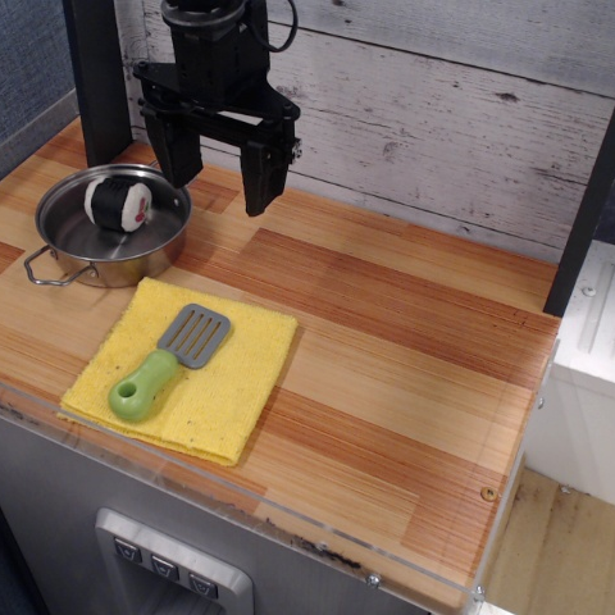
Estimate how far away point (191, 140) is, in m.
0.452
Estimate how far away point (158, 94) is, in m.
0.425
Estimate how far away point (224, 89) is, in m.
0.390
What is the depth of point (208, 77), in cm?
38.6
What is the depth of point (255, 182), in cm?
41.3
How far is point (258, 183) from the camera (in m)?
0.413
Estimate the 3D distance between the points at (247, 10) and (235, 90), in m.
0.039
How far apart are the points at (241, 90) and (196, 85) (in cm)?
2.4
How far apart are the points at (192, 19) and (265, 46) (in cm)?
5.7
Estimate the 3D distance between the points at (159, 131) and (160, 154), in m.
0.017
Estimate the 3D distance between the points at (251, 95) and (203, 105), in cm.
2.6
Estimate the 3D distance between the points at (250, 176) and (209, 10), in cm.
8.7
